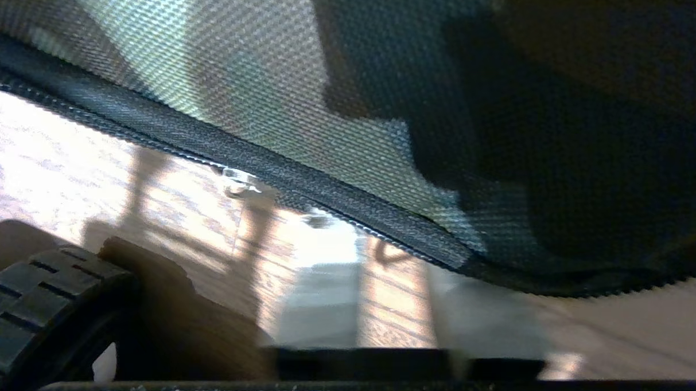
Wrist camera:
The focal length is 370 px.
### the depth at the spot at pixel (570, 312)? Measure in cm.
Approximately 24.6 cm.

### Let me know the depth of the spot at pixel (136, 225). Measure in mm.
The camera is 304 mm from the spot at pixel (136, 225).

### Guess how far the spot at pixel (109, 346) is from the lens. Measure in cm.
27.5 cm from the camera.

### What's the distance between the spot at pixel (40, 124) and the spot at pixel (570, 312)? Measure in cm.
Close to 41.1 cm.

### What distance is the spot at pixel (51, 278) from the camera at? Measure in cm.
Roughly 25.3 cm from the viewpoint.

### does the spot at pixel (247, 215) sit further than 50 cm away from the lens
No

